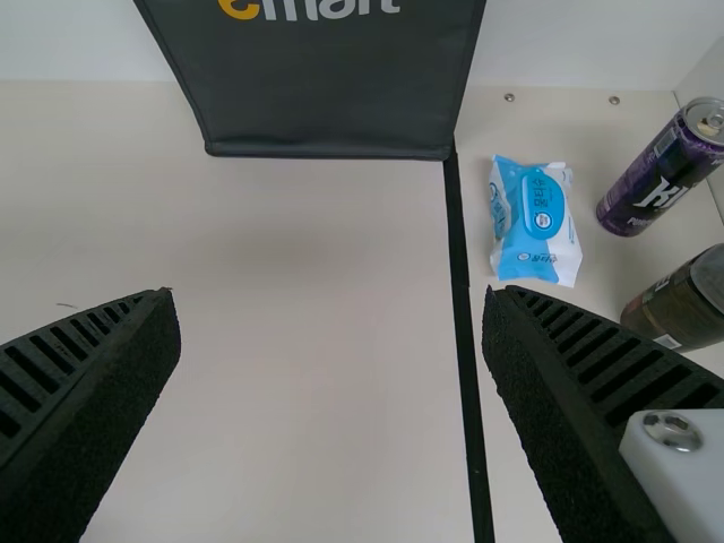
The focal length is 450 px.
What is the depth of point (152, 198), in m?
0.516
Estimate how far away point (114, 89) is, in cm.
58.8
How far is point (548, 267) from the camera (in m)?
0.450
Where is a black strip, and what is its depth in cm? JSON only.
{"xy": [458, 300], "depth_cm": 46.7}
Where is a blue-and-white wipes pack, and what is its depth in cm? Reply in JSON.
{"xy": [536, 246], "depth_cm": 44.0}
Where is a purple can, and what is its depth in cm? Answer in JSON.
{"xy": [684, 153], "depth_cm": 38.7}
